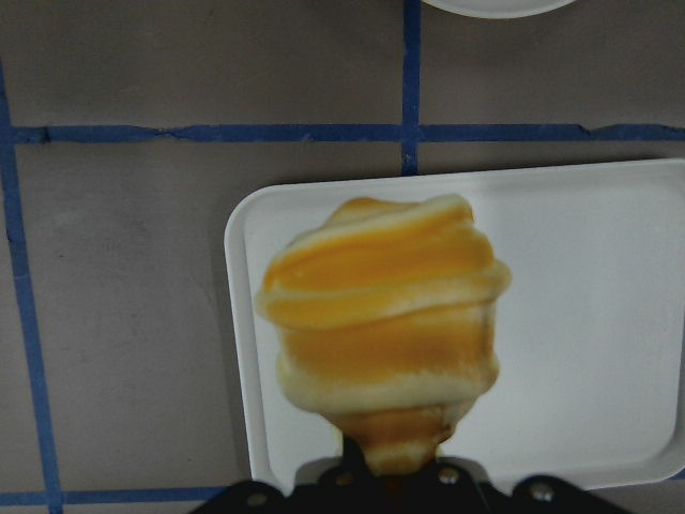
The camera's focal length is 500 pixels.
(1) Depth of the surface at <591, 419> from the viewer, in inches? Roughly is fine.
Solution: 13 in
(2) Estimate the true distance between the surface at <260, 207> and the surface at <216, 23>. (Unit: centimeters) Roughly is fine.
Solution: 11 cm
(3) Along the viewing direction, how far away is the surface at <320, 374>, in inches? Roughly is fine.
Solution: 5 in
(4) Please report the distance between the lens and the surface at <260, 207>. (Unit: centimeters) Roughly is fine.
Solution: 30 cm
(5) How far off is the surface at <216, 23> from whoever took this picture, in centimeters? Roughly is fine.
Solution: 28 cm
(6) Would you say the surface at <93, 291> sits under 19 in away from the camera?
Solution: yes
